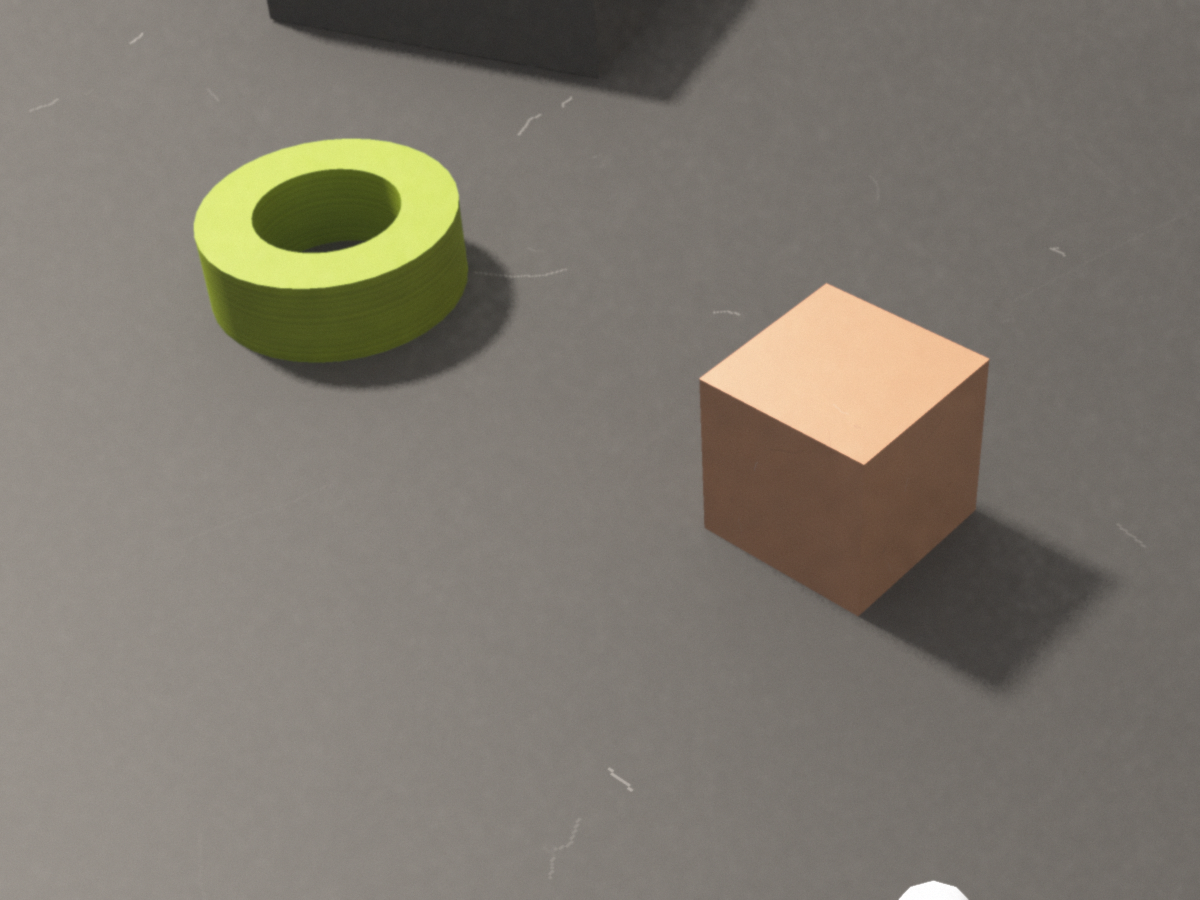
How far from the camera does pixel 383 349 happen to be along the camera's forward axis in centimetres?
40.0

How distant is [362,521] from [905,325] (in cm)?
10.7

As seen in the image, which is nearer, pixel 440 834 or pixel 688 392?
pixel 440 834

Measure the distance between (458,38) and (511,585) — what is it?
0.635 ft

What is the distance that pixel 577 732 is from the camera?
12.56 inches

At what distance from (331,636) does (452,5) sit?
8.05 inches

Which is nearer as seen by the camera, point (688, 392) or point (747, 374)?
point (747, 374)

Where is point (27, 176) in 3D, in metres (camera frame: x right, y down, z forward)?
(-0.137, -0.066, 0.461)

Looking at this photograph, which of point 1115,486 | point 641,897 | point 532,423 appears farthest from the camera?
point 532,423

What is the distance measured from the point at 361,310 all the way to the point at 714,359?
0.073 m

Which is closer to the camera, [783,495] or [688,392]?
[783,495]

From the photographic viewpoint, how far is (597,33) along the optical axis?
47.1 centimetres

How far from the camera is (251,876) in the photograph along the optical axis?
0.987 ft

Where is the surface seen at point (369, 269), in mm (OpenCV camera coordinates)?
(-47, -37, 390)

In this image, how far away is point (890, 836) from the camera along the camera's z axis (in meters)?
0.299

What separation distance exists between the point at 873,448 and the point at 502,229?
143mm

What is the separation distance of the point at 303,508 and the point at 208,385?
46 millimetres

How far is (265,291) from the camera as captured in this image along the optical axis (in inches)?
15.32

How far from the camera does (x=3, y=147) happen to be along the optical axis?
0.472 meters

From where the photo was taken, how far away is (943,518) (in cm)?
34.4

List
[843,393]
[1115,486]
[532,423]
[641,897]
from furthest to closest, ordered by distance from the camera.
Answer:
1. [532,423]
2. [1115,486]
3. [843,393]
4. [641,897]

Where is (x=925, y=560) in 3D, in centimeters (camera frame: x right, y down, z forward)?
(5.8, 2.0, 34.4)

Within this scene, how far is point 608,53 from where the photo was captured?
0.480 metres
